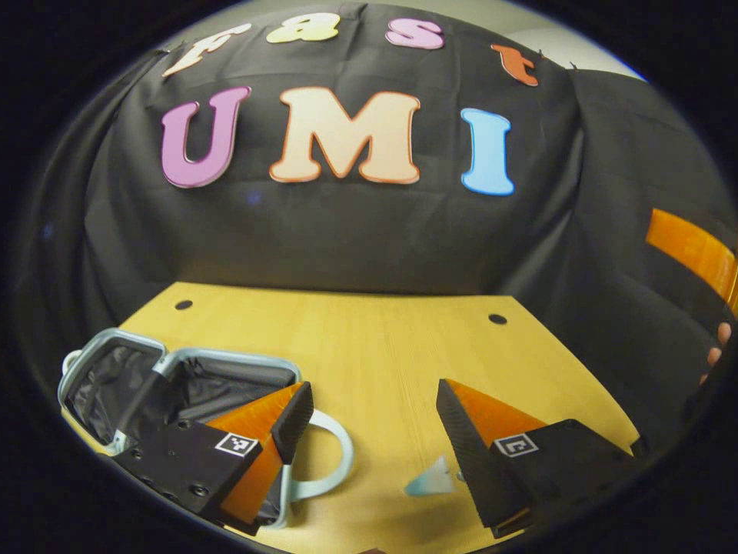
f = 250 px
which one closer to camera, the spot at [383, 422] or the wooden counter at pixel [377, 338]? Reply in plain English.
Between the spot at [383, 422] and the wooden counter at pixel [377, 338], the one that comes first in depth is the spot at [383, 422].
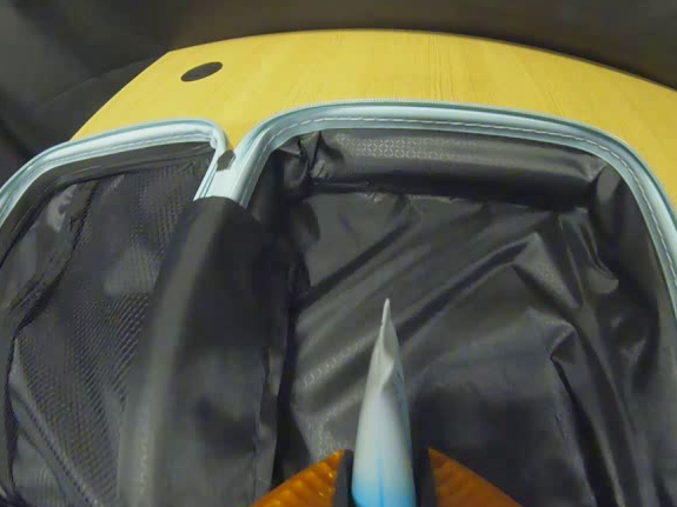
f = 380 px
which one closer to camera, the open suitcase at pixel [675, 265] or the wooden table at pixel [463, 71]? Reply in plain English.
Between the open suitcase at pixel [675, 265] and the wooden table at pixel [463, 71], the one that comes first in depth is the open suitcase.
